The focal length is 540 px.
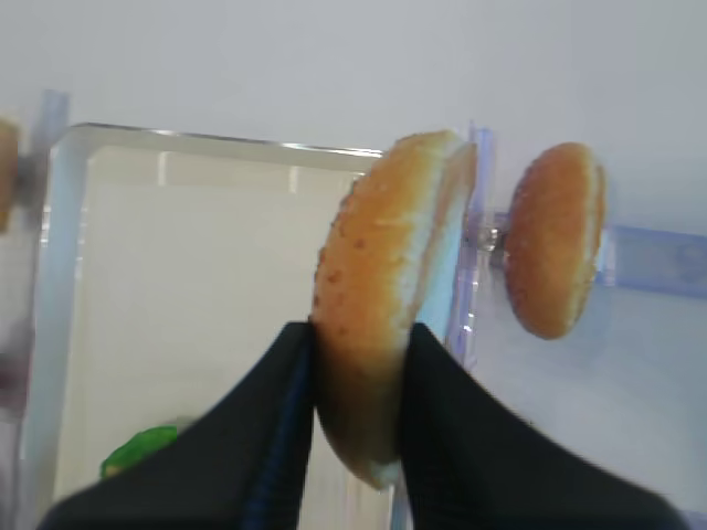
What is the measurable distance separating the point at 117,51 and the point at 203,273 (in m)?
0.17

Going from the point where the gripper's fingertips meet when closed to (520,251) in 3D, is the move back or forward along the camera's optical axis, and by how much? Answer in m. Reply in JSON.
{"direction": "forward", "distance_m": 0.114}

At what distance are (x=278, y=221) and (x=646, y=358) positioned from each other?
0.23 m

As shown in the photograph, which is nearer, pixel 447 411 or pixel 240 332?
pixel 447 411

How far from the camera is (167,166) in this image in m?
0.37

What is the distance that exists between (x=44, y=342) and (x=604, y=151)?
380 mm

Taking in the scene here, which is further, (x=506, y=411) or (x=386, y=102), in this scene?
(x=386, y=102)

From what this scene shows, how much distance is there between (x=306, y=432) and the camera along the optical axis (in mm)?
108

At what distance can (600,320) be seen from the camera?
0.991 ft

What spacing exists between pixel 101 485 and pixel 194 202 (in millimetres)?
318

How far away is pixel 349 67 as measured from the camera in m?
0.34

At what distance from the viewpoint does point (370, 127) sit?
335mm

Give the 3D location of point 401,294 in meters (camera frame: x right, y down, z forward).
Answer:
(0.009, 0.009, 0.107)

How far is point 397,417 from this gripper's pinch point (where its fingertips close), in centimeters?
1.7

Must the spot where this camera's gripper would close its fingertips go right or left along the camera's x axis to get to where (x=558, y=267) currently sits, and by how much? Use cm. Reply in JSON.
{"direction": "right", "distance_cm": 8.2}

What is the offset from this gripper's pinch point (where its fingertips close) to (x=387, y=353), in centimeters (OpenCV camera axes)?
(0.7, -0.4, -1.5)

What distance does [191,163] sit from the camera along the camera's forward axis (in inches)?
14.32

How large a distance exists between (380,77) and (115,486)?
0.30m

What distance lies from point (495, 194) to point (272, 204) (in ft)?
0.46

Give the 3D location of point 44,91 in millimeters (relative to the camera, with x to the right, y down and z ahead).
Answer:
(-226, -114, 394)

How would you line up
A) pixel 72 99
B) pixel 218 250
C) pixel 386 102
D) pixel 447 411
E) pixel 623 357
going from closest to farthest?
pixel 447 411 → pixel 623 357 → pixel 386 102 → pixel 218 250 → pixel 72 99

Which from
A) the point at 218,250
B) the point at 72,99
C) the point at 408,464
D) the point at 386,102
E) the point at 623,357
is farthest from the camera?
the point at 72,99

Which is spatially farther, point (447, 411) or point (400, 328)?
point (400, 328)

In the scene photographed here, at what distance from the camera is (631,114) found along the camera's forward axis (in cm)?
29.8

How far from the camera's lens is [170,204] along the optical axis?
368 mm

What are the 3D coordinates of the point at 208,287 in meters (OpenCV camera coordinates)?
(-0.100, 0.027, 0.363)

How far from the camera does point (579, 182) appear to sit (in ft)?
0.72
